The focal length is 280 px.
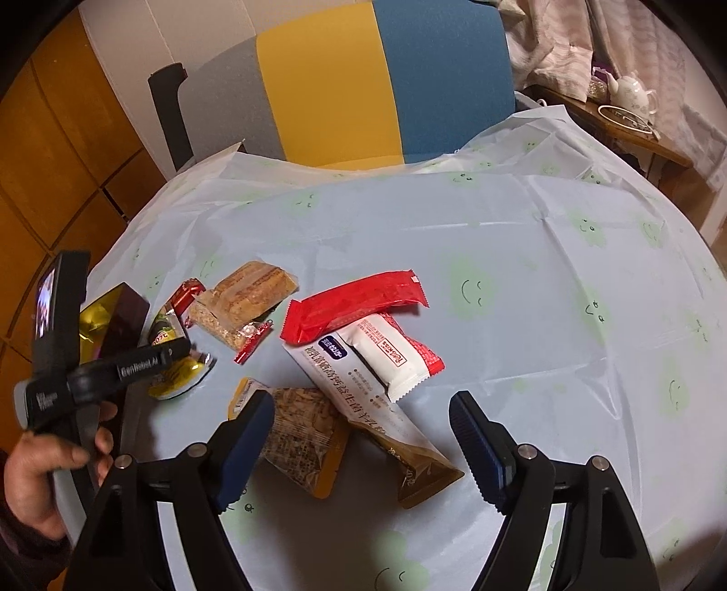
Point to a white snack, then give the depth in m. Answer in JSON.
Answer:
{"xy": [390, 358], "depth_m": 0.197}

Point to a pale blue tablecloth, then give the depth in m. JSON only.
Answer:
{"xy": [522, 272], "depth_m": 0.229}

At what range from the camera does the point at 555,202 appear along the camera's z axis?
268mm

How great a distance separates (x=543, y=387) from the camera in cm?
17.2

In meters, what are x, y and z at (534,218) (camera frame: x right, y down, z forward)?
(0.198, -0.113, 0.260)

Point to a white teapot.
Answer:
[631,91]

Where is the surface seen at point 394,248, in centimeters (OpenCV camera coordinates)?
(3.4, -6.9, 27.4)

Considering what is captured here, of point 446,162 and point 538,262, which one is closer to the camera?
point 538,262

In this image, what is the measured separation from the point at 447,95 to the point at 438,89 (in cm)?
3.1

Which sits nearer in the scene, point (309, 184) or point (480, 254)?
point (480, 254)

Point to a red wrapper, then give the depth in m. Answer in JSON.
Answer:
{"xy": [358, 304], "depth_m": 0.223}

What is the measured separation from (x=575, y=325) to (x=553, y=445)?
0.344 ft

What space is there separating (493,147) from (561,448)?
2.326 ft

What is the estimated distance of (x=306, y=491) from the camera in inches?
6.61

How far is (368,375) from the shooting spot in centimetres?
20.3

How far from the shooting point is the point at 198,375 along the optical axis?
223 millimetres

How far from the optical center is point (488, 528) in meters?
0.130

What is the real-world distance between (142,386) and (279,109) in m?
0.847

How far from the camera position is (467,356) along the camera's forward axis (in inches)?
7.91

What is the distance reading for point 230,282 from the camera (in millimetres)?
253

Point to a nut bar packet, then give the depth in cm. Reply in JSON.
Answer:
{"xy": [299, 446], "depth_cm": 16.9}

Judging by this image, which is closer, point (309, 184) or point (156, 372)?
point (156, 372)
